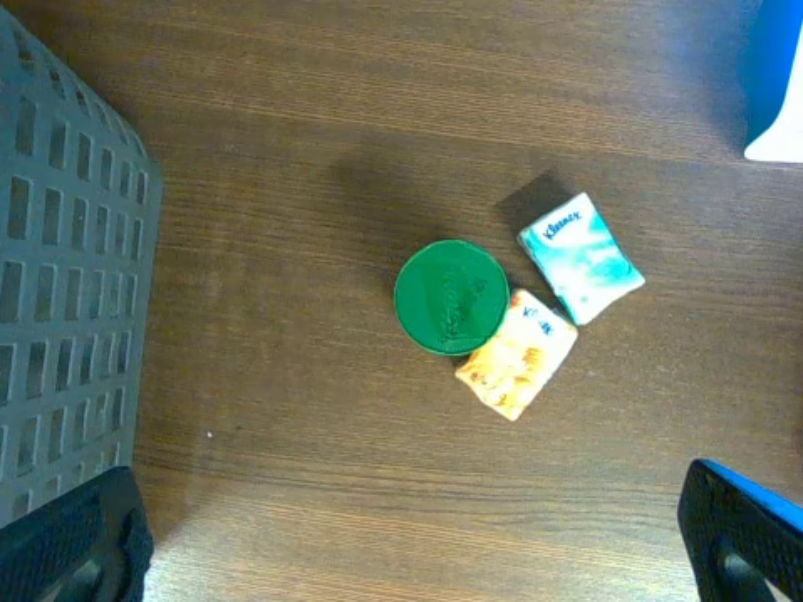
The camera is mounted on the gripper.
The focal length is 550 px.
Q: For the fingers to point straight at the grey basket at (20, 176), how much horizontal and vertical travel is needed?
(A) right 178 mm and up 16 mm (B) left 178 mm and up 16 mm
A: (B) left 178 mm and up 16 mm
Q: How far in front of the tool tip does the grey basket sit along the approach axis, ignoring sideways offset?
(A) 171 mm (B) 253 mm
A: (A) 171 mm
Q: How much further along its pointing direction must the tool tip go to reach the level of the teal packet?
(A) 82 mm (B) 149 mm (C) 45 mm (D) 271 mm
A: (D) 271 mm
Q: How far should the end effector advance along its axis to be level with the green lid?
(A) 333 mm (B) 209 mm
A: (B) 209 mm
